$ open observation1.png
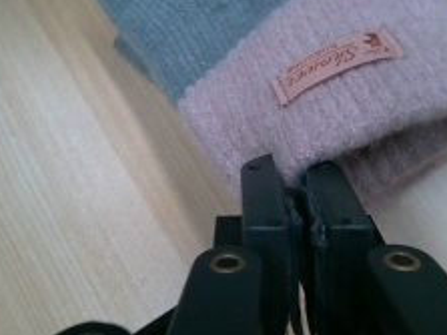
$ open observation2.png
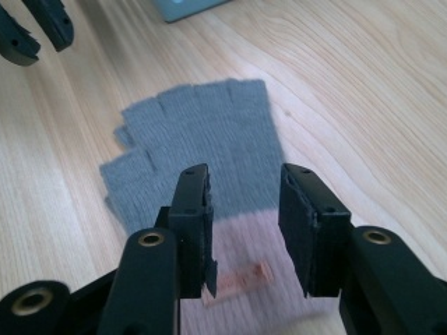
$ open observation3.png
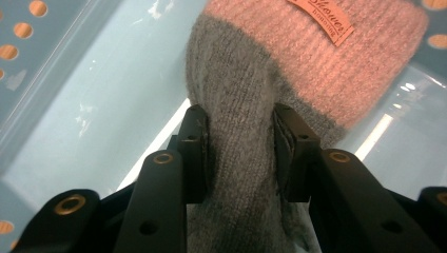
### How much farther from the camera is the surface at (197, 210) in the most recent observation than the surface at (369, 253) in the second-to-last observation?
2.3 cm

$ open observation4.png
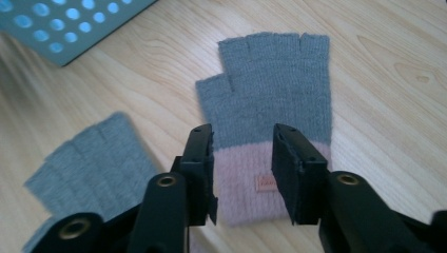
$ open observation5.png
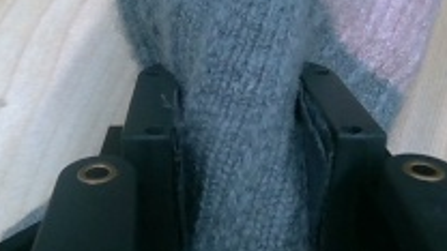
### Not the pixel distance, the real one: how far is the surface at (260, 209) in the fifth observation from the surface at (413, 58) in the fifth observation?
6.4 cm

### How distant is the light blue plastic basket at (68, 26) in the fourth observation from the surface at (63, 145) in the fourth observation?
10.1 cm

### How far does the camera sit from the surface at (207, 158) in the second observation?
18.4 cm

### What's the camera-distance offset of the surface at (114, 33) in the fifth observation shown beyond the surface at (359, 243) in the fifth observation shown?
11.2 cm

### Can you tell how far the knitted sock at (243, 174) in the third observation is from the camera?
8.4 cm

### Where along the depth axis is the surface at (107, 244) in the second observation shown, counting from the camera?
17.3 cm

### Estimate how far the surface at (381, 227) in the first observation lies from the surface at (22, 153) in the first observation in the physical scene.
13.4 cm

